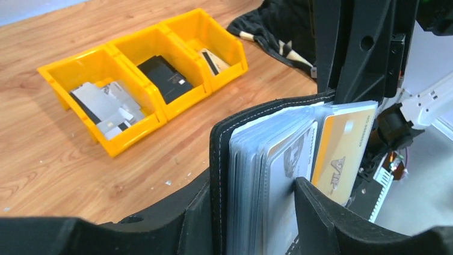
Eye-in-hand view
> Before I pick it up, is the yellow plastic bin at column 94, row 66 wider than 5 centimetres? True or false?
true
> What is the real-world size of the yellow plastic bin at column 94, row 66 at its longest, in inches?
Approximately 7.4 inches.
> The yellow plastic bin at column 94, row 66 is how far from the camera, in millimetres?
It's about 492 millimetres away.
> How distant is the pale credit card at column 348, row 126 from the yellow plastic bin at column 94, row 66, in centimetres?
Approximately 51.1 centimetres.
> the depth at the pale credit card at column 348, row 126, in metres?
I'd estimate 0.176 metres.
